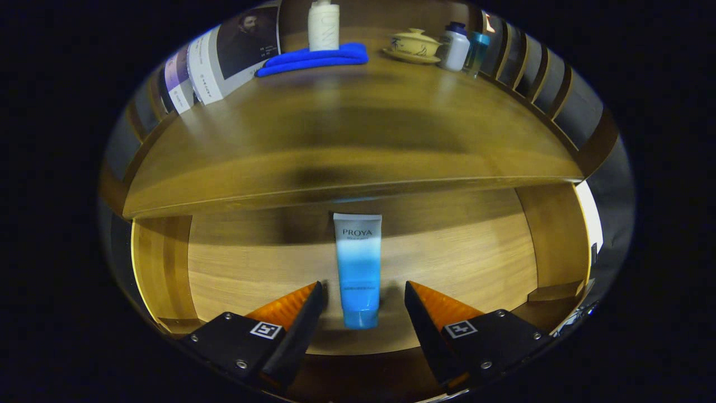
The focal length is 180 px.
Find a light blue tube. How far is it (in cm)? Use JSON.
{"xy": [356, 225], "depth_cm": 16.8}
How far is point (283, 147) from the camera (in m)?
0.083
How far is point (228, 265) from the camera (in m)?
0.152
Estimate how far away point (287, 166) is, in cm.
7.8
